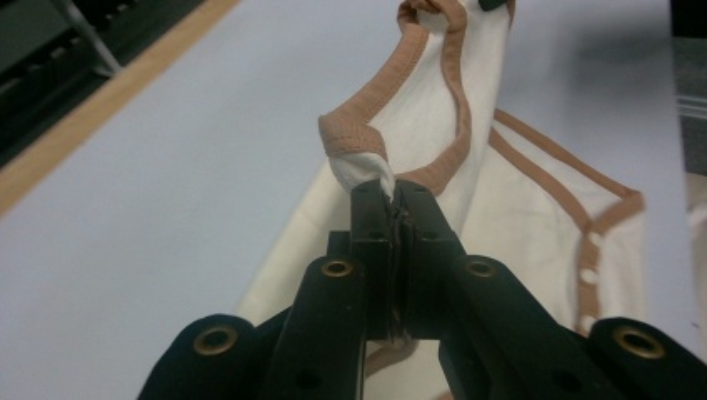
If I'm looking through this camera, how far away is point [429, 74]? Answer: 16.6 cm
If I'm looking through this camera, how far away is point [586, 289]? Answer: 20.6 cm
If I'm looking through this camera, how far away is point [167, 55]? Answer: 48.2 cm
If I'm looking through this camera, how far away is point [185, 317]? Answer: 23.3 cm
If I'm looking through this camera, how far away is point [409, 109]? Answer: 15.7 cm
